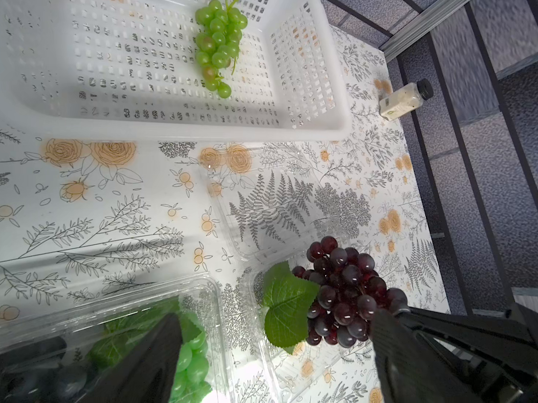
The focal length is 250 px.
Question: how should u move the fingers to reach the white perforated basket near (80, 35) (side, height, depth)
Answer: 20.8 cm to the left, then 10.1 cm up, then 24.3 cm forward.

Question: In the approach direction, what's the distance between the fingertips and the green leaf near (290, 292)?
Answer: 11.8 cm.

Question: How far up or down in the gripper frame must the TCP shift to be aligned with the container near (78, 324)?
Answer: 11.1 cm down.

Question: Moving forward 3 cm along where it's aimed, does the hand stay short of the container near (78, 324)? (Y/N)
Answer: Y.

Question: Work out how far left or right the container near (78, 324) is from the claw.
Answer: 16.9 cm to the left.

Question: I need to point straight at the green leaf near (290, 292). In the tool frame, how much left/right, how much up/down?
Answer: 1.8 cm to the right, then 12.3 cm down.

